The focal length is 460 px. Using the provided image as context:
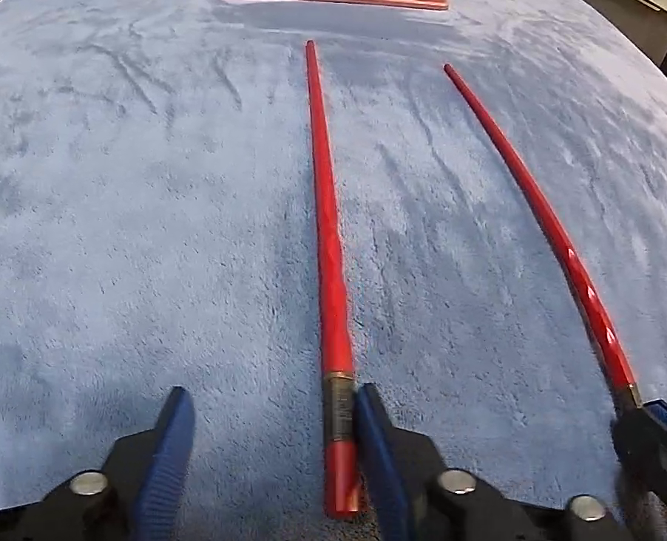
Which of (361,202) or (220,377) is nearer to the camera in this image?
(220,377)

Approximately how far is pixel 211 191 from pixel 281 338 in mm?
66

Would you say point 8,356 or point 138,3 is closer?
point 8,356

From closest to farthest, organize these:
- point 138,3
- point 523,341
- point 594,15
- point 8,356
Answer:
point 8,356
point 523,341
point 138,3
point 594,15

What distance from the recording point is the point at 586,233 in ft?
0.61

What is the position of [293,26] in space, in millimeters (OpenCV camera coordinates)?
(-21, -154, 257)

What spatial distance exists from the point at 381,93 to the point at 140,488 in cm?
20.6

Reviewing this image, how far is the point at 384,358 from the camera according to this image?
0.14 metres

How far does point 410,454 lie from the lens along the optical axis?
9.0 centimetres

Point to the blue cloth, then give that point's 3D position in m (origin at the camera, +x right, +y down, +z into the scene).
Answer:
(10, 211), at (-0.126, -0.024, 0.145)

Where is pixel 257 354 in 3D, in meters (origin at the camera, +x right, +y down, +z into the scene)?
(-0.022, 0.025, 0.130)

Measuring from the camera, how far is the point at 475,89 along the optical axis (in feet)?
0.78

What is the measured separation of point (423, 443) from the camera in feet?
0.31

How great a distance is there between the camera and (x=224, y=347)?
0.13 meters

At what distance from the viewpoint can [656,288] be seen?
0.567ft

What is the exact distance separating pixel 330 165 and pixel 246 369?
0.299 feet

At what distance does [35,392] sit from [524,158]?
0.23 metres

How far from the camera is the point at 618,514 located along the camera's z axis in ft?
0.37
